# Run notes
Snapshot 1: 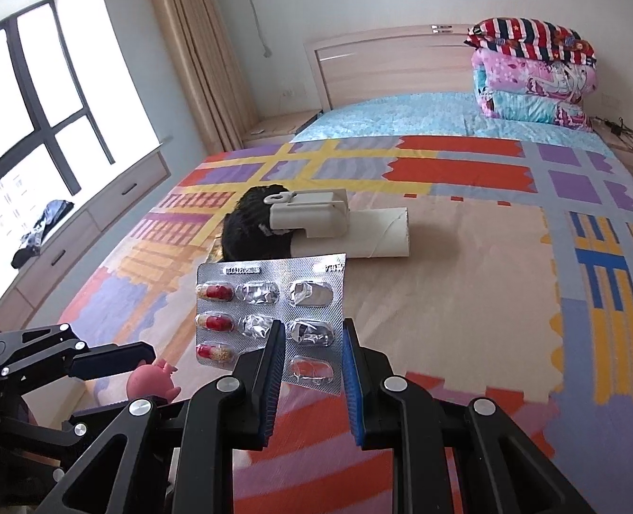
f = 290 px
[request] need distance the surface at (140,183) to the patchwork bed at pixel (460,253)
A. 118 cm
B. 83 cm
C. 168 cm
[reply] C.
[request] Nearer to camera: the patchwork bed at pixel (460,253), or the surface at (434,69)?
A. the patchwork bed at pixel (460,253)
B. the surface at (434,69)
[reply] A.
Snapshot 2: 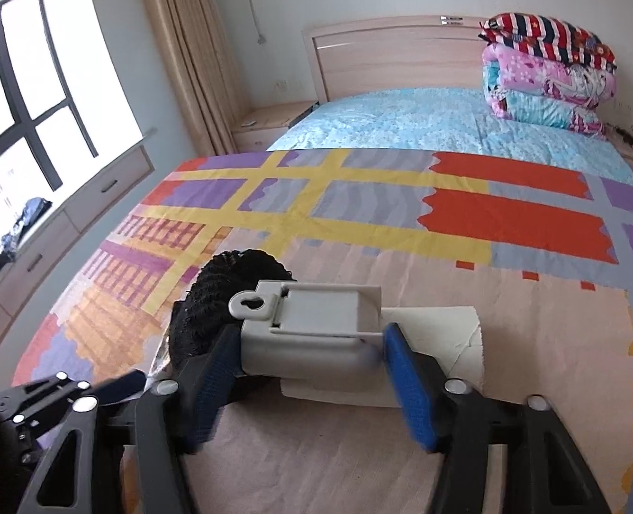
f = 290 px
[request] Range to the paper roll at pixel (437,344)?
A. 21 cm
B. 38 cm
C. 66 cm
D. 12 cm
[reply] D.
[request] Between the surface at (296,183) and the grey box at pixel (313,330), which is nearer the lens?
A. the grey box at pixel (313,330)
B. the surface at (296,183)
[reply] A.
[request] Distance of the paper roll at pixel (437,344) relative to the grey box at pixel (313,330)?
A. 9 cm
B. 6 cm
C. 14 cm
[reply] B.
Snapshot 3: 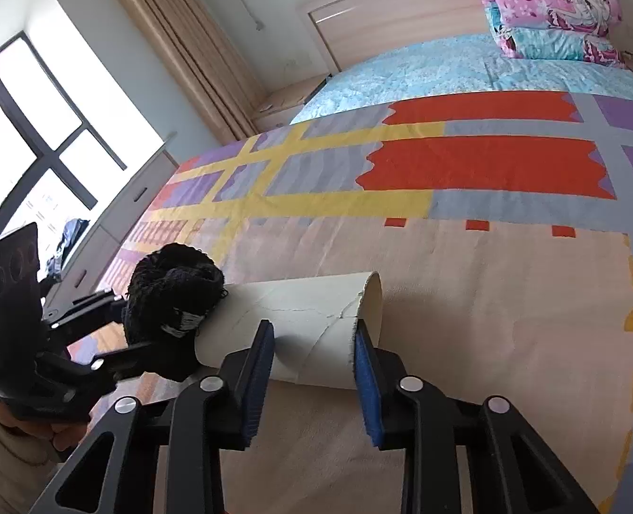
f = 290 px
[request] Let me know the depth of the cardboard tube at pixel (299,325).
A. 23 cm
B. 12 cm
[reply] B.
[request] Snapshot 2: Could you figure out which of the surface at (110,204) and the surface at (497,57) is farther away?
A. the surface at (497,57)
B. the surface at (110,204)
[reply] B.
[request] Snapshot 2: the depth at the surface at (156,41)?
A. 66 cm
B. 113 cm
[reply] B.
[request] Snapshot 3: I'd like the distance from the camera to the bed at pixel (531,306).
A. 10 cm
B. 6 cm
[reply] A.
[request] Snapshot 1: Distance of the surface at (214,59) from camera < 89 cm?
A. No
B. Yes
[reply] A.
